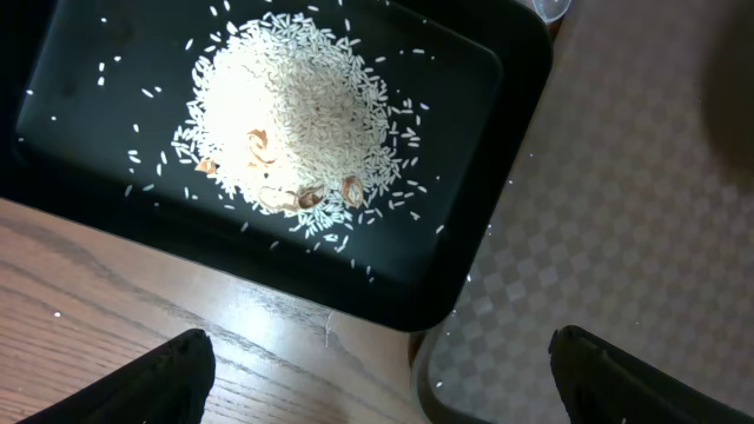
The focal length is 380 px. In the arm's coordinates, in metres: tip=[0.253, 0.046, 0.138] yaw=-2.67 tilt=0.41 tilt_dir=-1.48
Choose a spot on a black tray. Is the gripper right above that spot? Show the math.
Black tray: at (64, 169)
Where the gripper would land: (341, 247)
Offset right in the picture: about -0.157 m
Offset up in the picture: about 0.047 m
Picture right, in the arm's axes = (cos(yaw), sin(yaw)) = (cos(-2.67), sin(-2.67)) = (-0.891, -0.454)
Picture up, in the arm's axes = (-sin(yaw), cos(yaw)) = (0.454, -0.891)
Move = offset right * picture right + offset up * picture up = -0.157 * (-0.891, -0.454) + 0.047 * (0.454, -0.891) = (0.161, 0.029) m
New position = tip + move = (0.253, 0.046) + (0.161, 0.029) = (0.414, 0.075) m
Distance to move = sqrt(0.161^2 + 0.029^2) = 0.164 m
Lined up (within 0.02 m)? 0.164 >= 0.02, so no
